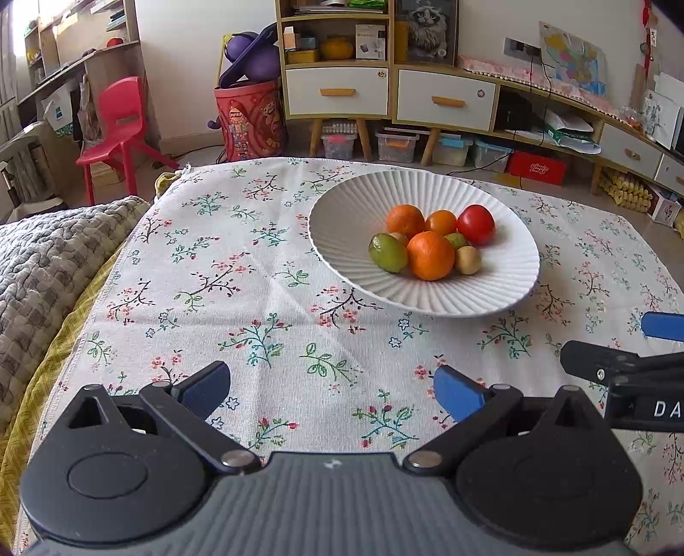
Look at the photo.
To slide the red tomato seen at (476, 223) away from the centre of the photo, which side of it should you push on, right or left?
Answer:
left
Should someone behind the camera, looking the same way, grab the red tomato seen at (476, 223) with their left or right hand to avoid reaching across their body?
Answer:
right
